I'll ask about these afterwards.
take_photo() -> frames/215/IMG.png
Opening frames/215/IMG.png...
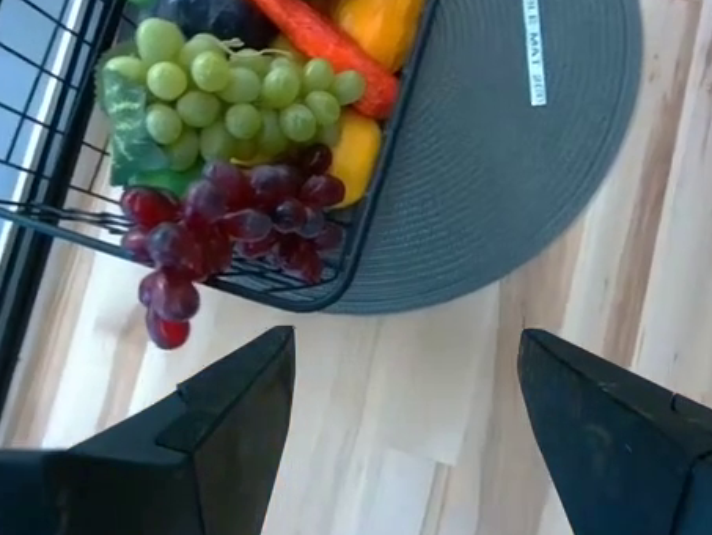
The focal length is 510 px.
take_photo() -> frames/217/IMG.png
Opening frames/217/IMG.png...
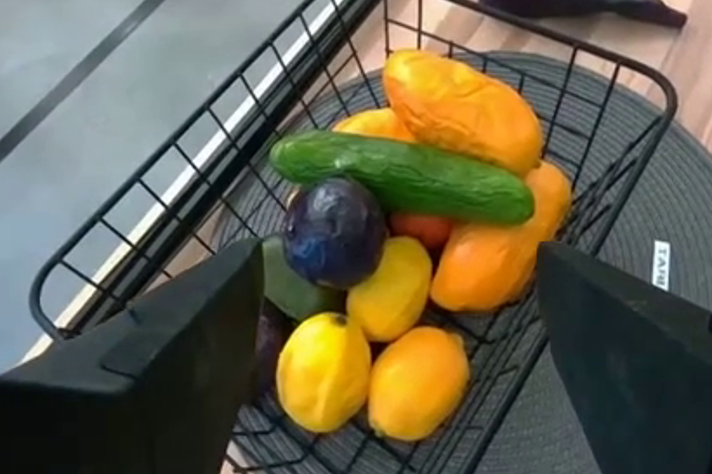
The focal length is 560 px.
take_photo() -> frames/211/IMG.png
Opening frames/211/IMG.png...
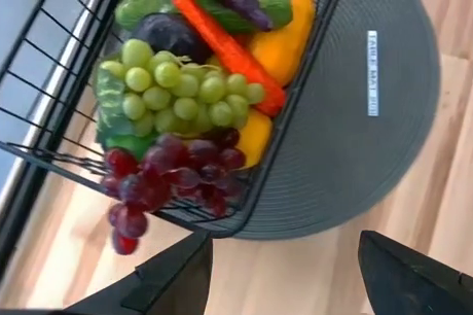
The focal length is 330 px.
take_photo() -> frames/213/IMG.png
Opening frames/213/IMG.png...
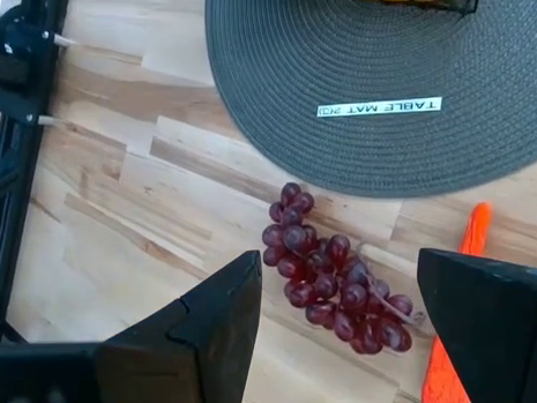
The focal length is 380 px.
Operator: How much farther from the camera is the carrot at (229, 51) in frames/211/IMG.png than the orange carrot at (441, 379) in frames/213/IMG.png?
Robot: 1.5 inches
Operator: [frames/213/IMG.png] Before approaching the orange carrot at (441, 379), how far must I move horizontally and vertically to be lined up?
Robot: right: 3.1 inches; down: 5.8 inches
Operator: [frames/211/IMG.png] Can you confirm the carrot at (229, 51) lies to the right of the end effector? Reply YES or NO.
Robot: NO
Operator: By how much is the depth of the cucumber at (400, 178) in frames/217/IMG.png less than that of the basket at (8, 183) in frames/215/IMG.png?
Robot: 2.3 inches
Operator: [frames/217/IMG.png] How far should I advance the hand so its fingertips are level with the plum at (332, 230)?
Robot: 7.0 inches
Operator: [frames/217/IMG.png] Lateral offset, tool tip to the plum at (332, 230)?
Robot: left: 1.0 inches
